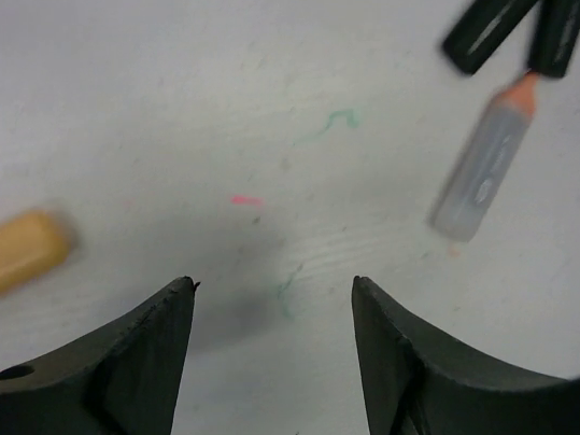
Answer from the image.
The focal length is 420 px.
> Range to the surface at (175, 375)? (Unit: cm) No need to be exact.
Roughly 13 centimetres from the viewpoint.
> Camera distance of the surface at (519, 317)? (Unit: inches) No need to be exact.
Looks like 10 inches.
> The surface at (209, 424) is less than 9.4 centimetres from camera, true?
no
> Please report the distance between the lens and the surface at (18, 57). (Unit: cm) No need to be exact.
Roughly 18 centimetres from the viewpoint.
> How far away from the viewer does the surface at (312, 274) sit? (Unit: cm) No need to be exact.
Looks like 21 centimetres.
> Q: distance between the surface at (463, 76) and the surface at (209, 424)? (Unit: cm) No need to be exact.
approx 23 centimetres
